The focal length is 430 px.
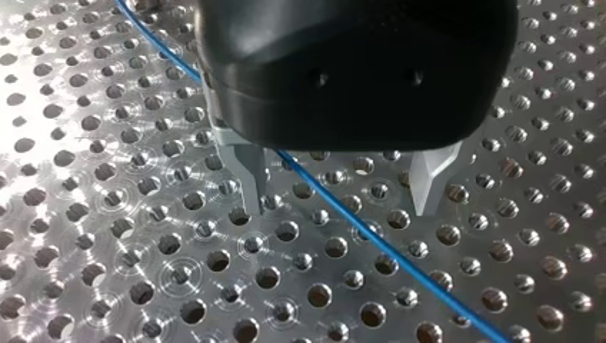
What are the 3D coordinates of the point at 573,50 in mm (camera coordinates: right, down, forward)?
(138, -70, 226)

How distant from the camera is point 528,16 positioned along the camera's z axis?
23.9 centimetres

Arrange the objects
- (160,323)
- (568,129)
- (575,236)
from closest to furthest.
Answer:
(160,323), (575,236), (568,129)

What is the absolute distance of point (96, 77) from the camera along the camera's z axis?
0.688 feet

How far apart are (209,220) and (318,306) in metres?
0.055

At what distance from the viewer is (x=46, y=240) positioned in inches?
6.58

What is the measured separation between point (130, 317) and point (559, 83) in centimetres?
21.9

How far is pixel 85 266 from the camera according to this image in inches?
6.39

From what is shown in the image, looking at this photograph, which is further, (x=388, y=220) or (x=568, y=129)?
(x=568, y=129)

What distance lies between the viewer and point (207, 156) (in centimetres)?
18.8

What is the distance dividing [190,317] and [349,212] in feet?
0.234

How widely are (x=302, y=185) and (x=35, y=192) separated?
10.9 centimetres

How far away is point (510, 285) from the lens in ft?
0.533

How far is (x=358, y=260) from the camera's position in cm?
16.6

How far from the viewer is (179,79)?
0.210 m

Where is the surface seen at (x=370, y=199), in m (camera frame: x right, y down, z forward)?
(0.026, 0.006, 0.179)

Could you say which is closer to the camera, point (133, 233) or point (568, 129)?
point (133, 233)
